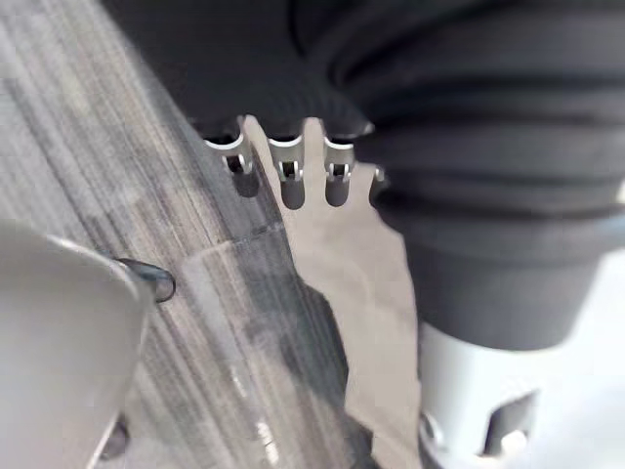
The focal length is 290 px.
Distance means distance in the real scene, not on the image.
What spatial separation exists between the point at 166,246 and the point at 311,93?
512mm

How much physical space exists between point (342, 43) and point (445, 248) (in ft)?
0.145

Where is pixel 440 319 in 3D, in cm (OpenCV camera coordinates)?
(3.0, 1.9, 7.3)

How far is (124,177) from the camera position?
0.479m

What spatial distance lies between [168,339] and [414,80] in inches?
23.21

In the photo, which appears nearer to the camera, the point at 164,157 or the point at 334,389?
the point at 164,157

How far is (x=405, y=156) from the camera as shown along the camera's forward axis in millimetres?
60

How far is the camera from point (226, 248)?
54.5 centimetres

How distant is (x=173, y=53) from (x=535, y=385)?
4.67 inches

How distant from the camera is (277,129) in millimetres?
122

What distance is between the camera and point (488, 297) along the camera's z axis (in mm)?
63

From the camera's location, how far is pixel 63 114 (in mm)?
444

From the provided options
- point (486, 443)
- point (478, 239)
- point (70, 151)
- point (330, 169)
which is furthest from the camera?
point (70, 151)

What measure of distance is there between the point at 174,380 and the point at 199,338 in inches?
3.40

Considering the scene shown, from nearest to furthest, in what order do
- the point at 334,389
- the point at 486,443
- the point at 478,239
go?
the point at 478,239
the point at 486,443
the point at 334,389

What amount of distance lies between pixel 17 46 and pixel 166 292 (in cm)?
42.3

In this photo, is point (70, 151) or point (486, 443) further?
point (70, 151)

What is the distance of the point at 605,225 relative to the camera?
0.049 meters

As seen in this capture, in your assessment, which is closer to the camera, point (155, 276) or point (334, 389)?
point (155, 276)

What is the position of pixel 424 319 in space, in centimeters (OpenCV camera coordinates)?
(2.8, 2.0, 7.9)

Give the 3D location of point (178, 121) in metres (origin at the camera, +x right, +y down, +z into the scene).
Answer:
(-0.244, -0.211, 0.501)

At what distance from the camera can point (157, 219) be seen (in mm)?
500

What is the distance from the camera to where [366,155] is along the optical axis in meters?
0.070
